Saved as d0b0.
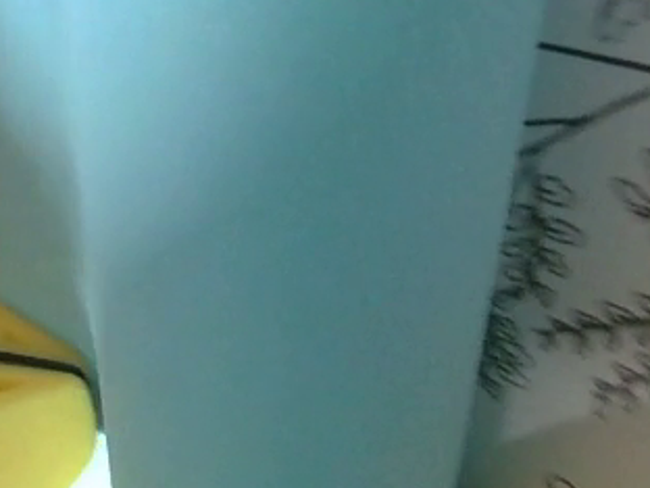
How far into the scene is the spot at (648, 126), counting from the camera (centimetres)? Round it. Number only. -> 7
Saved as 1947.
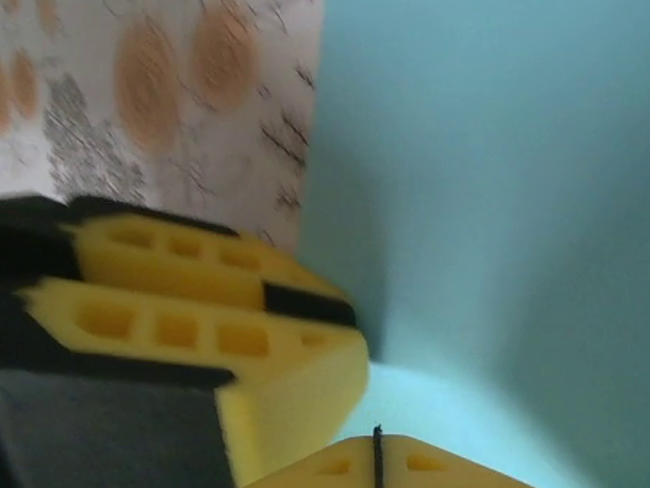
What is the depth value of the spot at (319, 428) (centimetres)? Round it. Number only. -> 11
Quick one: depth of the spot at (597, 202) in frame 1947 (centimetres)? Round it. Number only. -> 9
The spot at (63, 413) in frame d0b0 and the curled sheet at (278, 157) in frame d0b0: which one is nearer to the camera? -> curled sheet at (278, 157) in frame d0b0
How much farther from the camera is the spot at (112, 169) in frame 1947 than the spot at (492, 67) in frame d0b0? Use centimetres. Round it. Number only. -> 14
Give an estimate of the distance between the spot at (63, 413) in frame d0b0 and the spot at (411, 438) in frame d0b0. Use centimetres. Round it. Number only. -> 6
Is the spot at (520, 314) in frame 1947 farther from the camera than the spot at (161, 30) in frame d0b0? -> yes
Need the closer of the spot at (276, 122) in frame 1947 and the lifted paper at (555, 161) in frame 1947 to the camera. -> lifted paper at (555, 161) in frame 1947
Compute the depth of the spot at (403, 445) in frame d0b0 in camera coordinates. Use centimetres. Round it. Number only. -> 9
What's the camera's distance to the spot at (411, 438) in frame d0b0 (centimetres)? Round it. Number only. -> 9
